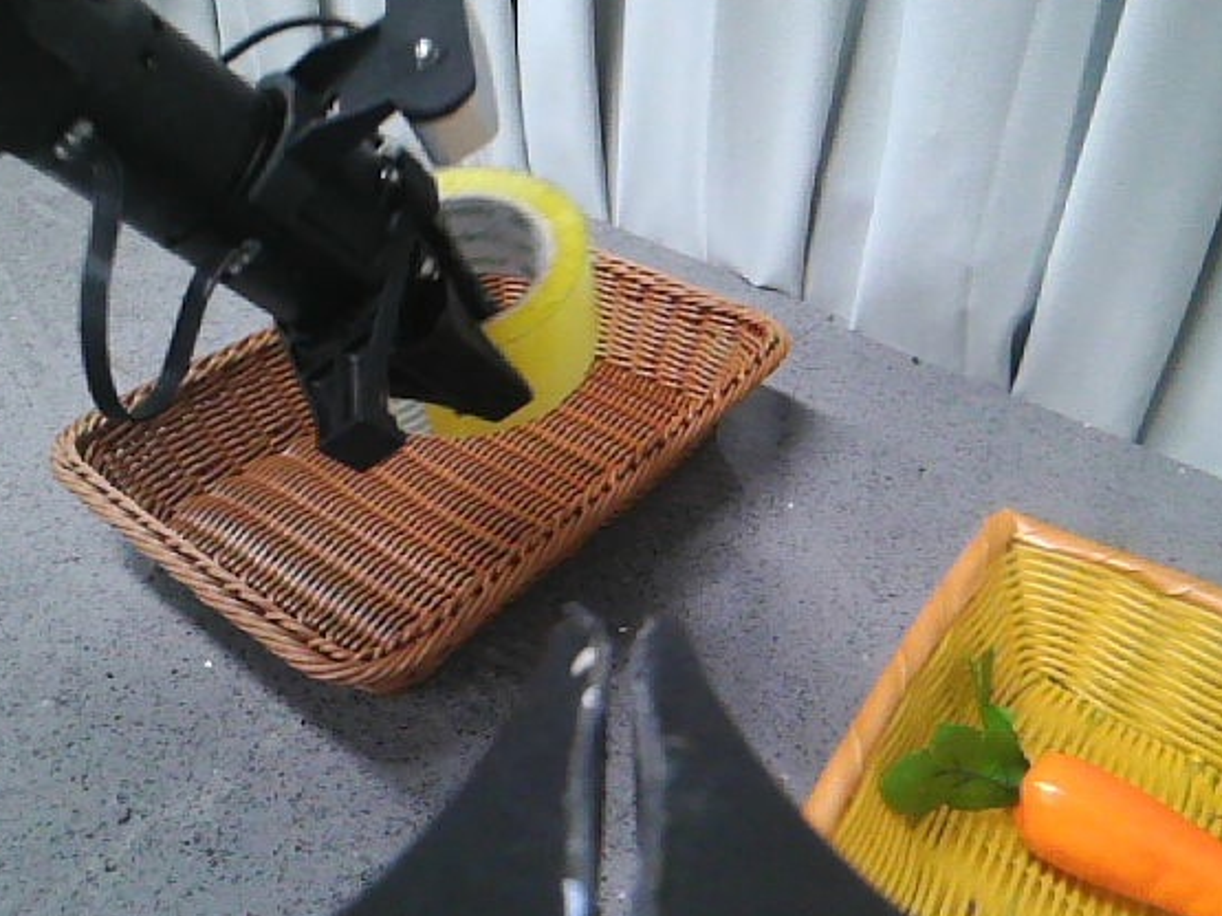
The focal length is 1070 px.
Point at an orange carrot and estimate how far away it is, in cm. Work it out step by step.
Pixel: (1088, 822)
Endpoints: (1145, 901), (1185, 820)
Span in pixels = √((1185 - 1145)² + (901 - 820)²) = 90 px
True span ≈ 3.2 cm
Depth = focal length · true span / span in pixels = 1070 · 3.2 / 90 = 38.0 cm
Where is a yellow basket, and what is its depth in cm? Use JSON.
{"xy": [1141, 668], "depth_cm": 46.1}
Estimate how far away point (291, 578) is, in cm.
51.8
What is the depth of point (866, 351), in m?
0.72
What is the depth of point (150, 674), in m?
0.48
